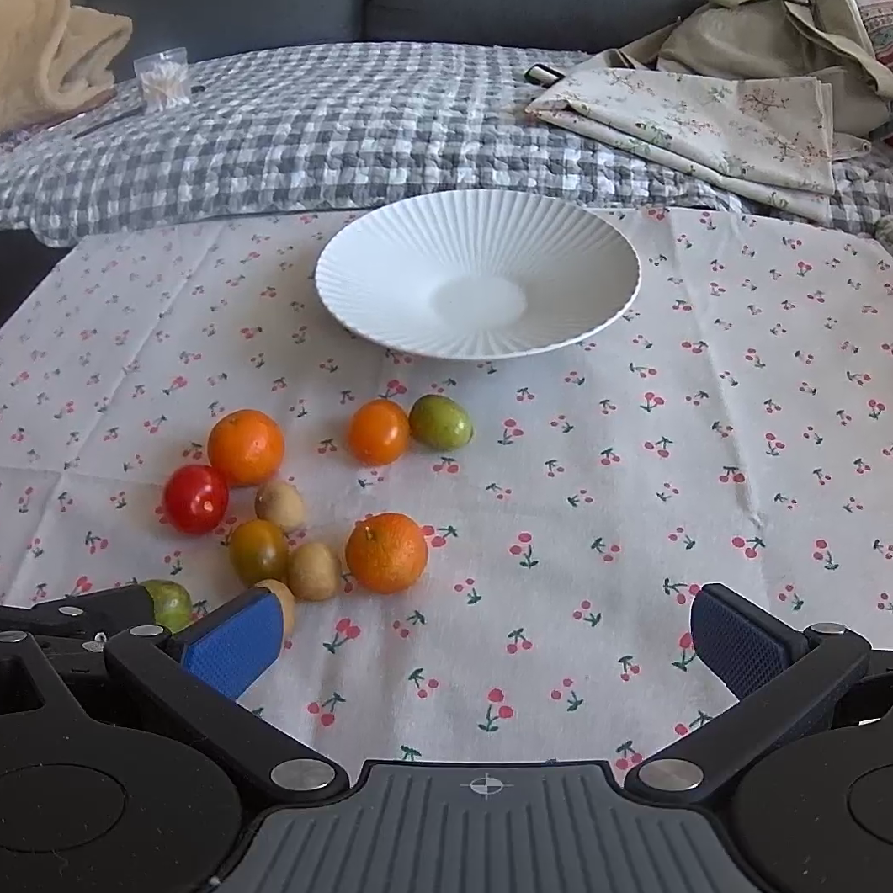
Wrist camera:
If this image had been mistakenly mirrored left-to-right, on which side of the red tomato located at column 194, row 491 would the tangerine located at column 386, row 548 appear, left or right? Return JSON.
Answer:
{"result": "left"}
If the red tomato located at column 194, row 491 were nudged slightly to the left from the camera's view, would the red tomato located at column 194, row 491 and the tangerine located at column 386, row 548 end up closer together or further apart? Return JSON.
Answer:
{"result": "further apart"}
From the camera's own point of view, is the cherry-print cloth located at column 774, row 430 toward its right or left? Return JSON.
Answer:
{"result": "right"}
